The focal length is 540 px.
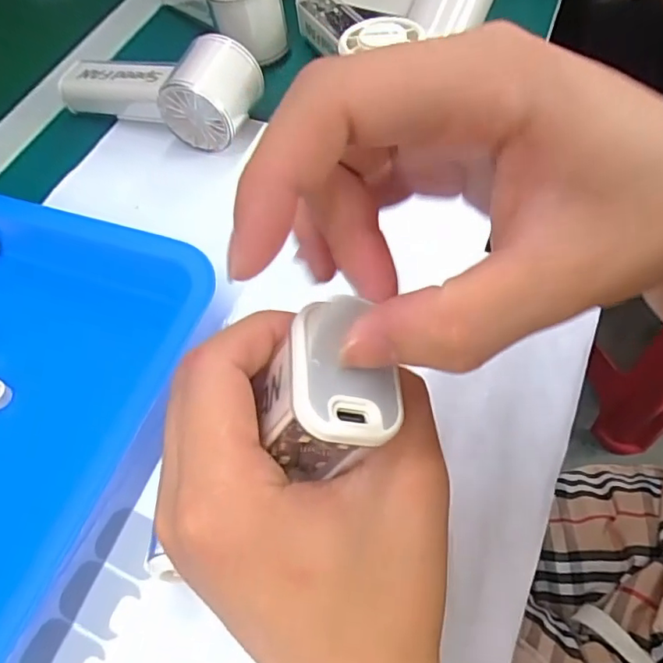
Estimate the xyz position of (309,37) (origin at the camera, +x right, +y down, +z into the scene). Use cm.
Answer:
(-1.8, -23.6, 43.1)

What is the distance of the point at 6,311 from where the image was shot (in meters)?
0.318

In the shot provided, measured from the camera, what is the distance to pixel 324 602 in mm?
133

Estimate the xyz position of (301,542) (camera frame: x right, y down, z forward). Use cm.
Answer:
(-0.7, 5.2, 13.2)

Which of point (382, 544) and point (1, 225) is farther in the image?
point (1, 225)

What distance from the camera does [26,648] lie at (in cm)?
23.5

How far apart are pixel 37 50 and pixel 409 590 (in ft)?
4.081

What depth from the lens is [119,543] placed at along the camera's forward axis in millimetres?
255

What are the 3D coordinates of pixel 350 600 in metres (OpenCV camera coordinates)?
(0.005, 0.067, 0.134)

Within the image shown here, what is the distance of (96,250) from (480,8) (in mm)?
314

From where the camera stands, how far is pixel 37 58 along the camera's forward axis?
1.058m

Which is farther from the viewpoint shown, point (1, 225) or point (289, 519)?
point (1, 225)

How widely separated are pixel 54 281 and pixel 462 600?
27.8 centimetres

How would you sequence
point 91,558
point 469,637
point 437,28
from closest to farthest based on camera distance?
1. point 469,637
2. point 91,558
3. point 437,28

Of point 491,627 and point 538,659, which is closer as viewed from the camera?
point 491,627

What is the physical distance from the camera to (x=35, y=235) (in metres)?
0.327

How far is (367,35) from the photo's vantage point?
34.7 cm

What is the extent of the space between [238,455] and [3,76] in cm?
125.6

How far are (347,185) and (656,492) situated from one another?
39.1 centimetres

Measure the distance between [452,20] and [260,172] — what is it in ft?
1.137

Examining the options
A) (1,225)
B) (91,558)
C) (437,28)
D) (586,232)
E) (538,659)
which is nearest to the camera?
(586,232)

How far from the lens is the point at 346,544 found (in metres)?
0.135

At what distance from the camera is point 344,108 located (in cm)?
10.7
